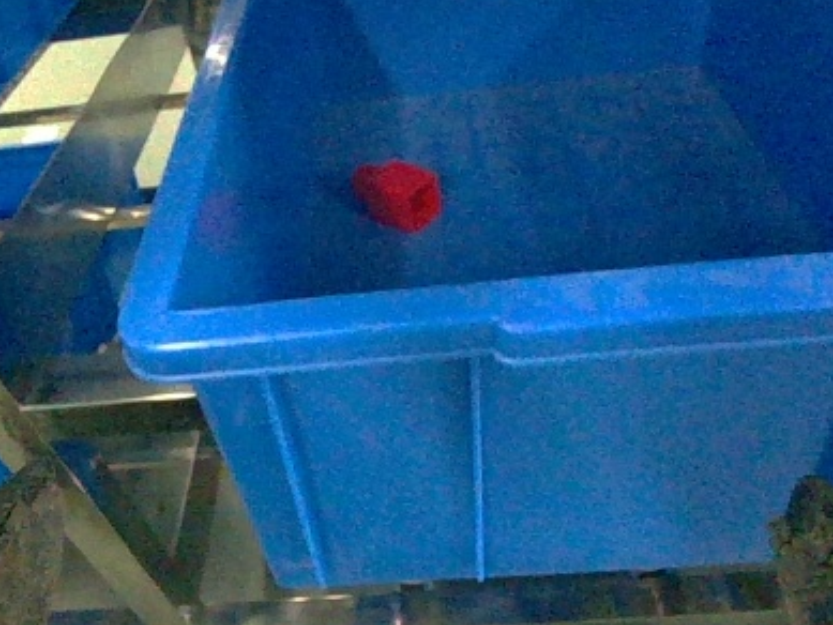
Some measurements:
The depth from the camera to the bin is 241 mm.
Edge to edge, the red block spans 66 mm.
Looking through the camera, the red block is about 559 mm away.
